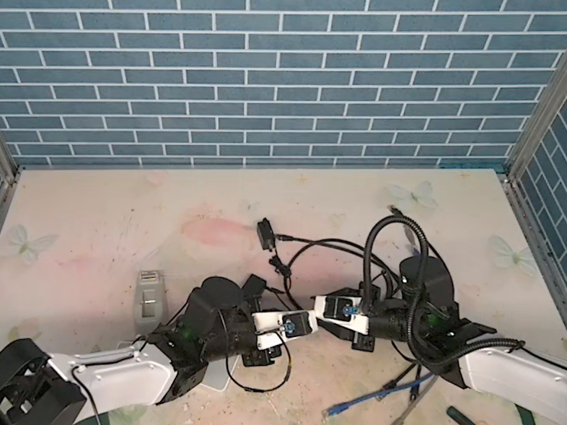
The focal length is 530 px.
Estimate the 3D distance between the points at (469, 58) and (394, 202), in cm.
33.1
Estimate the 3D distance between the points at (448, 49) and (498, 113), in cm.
22.8
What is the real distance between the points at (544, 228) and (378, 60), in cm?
54.0
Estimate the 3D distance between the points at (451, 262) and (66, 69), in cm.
87.2
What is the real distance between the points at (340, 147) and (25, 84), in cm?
69.8
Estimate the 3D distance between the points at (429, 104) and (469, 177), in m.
0.225
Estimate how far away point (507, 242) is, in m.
1.120
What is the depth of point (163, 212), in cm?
116.2
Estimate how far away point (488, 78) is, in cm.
109.4
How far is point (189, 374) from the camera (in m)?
0.669
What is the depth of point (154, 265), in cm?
107.7
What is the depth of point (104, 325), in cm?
99.2
